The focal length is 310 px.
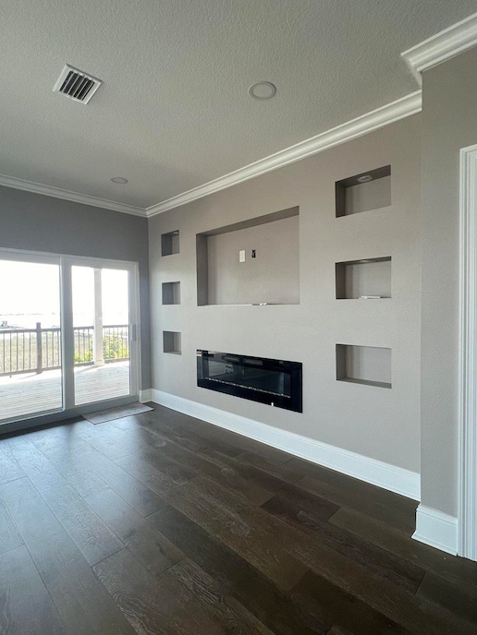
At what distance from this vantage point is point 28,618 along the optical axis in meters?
1.48

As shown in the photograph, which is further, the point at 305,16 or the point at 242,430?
the point at 242,430

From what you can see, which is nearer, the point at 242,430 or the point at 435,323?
the point at 435,323

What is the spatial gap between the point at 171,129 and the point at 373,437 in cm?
307

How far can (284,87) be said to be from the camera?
2110mm

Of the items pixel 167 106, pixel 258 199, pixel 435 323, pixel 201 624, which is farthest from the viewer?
pixel 258 199

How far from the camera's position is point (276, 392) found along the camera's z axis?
324 centimetres

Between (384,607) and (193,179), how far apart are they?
3975 mm

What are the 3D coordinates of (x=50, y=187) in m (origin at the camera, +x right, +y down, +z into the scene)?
(-2.35, -1.63, 4.01)

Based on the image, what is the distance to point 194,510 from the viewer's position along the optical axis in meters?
2.21

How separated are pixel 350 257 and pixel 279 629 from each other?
2375 mm

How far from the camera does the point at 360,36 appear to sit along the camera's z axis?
1.70m

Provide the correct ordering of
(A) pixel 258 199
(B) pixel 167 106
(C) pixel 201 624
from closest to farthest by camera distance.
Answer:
(C) pixel 201 624
(B) pixel 167 106
(A) pixel 258 199

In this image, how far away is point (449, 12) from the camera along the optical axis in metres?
1.55

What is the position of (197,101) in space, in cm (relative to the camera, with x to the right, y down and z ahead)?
(-29, -157, 228)

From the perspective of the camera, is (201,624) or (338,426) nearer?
(201,624)

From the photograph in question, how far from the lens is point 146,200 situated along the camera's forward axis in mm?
4512

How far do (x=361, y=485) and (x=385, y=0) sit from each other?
3.08m

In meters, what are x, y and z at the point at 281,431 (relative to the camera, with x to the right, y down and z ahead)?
(0.45, 1.17, 3.20)

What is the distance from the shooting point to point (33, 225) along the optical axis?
3.98 m

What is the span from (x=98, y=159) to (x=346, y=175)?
8.05 ft

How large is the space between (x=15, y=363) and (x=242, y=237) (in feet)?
10.6

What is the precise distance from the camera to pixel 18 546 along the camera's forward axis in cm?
195
